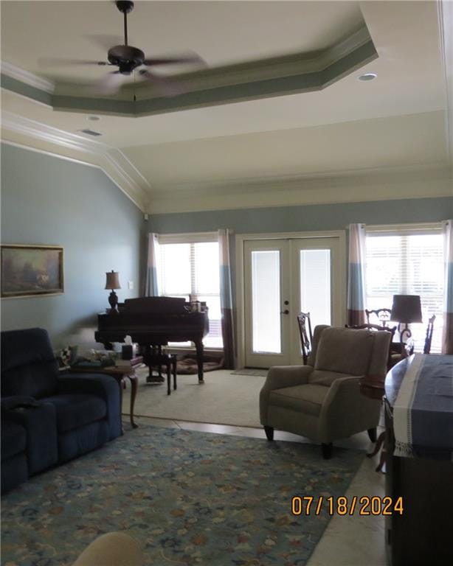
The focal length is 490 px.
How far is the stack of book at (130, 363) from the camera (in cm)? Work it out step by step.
Opposite edges: (115, 365), (142, 360)
Actual size ≈ 26.1 cm
Apparent size = √((142 - 115)² + (365 - 360)²) = 27 px
Distance from the camera = focal length · actual size / apparent size = 490 · 26.1 / 27 = 473.7 cm
